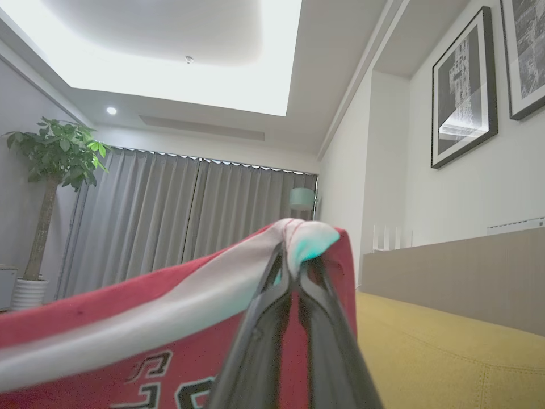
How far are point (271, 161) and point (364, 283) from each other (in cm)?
252.9

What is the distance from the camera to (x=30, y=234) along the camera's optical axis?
9.582 feet

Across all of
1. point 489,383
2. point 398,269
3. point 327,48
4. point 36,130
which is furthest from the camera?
point 36,130

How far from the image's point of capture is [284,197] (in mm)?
3712

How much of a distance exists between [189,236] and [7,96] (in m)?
2.088

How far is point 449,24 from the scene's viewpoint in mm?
1465

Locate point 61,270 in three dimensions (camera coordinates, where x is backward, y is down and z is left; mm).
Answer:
(-3343, 777, 2466)

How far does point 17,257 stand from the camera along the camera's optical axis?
276.9 cm

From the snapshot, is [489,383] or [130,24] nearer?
[489,383]

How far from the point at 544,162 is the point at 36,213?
3932 millimetres

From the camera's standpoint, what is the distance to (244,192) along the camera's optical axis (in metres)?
3.698

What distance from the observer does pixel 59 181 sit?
2953 millimetres

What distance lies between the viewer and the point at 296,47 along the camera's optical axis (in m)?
2.144

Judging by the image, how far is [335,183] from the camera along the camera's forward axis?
2640 millimetres

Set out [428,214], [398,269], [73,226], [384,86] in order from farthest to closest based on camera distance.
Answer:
[73,226] → [384,86] → [428,214] → [398,269]

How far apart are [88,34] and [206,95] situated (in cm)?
102.4

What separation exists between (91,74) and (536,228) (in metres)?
3.565

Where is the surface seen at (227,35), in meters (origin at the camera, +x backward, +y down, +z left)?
(-2.188, -1.249, 0.326)

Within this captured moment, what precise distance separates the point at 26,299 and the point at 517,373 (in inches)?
136.55

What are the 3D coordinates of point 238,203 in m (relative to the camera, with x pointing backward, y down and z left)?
(-3.660, -0.006, 0.438)

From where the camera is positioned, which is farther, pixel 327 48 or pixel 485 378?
pixel 327 48

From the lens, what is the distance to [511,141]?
956 mm

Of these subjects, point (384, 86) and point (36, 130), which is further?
point (36, 130)
